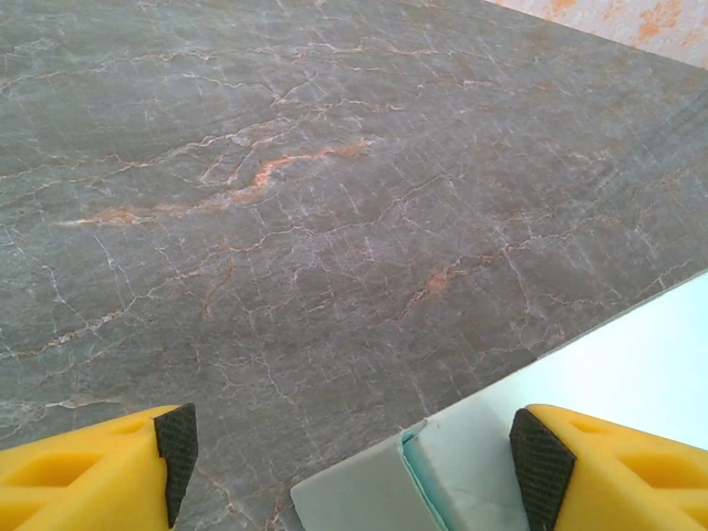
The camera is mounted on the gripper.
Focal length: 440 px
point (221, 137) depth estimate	24.3 centimeters
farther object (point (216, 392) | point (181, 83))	point (181, 83)
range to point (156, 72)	25.1 centimeters
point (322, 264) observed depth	22.5 centimeters
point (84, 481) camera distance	6.2 centimeters
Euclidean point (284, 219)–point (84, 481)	17.8 centimeters
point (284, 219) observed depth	23.1 centimeters
